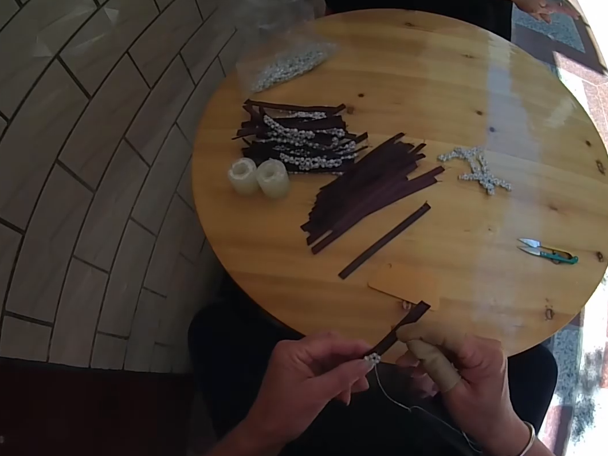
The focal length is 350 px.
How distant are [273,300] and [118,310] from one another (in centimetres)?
32.6

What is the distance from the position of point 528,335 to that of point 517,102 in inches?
17.50

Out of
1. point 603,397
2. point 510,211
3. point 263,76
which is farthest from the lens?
point 603,397

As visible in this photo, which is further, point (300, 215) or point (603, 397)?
point (603, 397)

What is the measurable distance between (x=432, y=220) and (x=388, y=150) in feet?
0.424

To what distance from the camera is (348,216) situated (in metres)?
0.475

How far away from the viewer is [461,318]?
0.404 m

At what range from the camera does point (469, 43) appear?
25.31 inches

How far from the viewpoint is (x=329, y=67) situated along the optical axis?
0.621 meters

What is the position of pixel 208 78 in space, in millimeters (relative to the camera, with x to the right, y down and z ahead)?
(-225, -344, 729)

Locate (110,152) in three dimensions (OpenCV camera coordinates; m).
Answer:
(-0.312, -0.135, 0.495)

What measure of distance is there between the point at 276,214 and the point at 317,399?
29.0cm

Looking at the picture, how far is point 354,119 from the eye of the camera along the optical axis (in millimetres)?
552

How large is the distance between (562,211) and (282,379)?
49.7cm

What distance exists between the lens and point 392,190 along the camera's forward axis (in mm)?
487

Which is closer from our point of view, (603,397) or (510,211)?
(510,211)

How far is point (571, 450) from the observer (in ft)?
2.165

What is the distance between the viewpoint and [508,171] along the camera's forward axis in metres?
0.491

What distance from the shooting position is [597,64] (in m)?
1.385

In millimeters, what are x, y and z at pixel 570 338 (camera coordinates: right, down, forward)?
(809, 306, 804)

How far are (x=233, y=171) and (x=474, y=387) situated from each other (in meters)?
0.401

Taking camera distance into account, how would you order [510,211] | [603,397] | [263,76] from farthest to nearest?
1. [603,397]
2. [263,76]
3. [510,211]
